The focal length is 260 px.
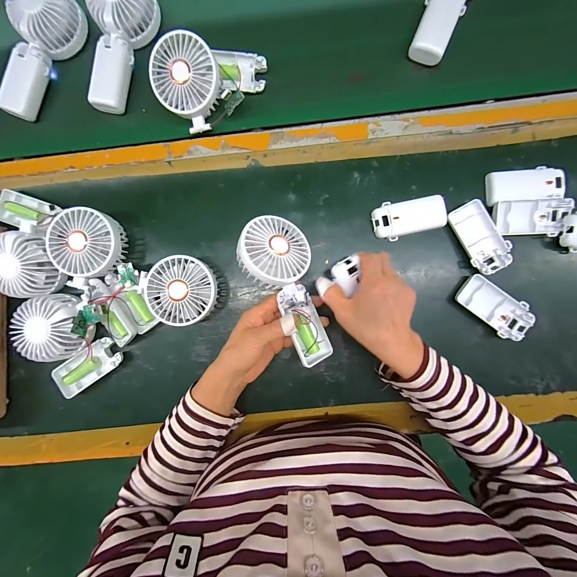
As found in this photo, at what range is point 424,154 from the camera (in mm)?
353

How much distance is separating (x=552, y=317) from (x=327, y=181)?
0.353 meters

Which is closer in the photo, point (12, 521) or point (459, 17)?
point (459, 17)

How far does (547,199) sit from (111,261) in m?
0.566

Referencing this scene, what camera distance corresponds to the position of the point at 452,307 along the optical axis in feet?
1.153

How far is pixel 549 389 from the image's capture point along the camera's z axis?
34.5 centimetres

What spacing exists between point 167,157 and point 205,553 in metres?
0.432

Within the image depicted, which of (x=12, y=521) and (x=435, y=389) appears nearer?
(x=435, y=389)

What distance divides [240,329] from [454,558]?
245mm

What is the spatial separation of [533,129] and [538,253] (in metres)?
0.168

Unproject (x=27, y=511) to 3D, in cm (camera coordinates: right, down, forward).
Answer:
(-132.3, 113.1, 131.8)

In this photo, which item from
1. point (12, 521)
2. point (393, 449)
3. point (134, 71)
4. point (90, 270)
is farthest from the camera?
point (12, 521)

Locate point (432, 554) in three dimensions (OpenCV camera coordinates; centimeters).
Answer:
(10.1, 18.7, 18.2)

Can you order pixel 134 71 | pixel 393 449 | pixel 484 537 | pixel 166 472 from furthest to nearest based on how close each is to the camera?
1. pixel 134 71
2. pixel 166 472
3. pixel 393 449
4. pixel 484 537

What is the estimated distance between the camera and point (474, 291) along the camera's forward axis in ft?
1.117

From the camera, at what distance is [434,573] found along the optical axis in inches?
6.79

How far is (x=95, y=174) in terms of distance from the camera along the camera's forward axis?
0.369 metres

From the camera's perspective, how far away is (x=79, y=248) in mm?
325

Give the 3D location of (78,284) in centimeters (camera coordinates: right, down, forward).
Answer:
(-27.7, -0.5, 34.4)

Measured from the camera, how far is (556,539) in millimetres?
200

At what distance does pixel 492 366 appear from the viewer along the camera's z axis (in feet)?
1.143

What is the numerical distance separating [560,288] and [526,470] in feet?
0.785

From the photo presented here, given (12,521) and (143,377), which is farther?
(12,521)
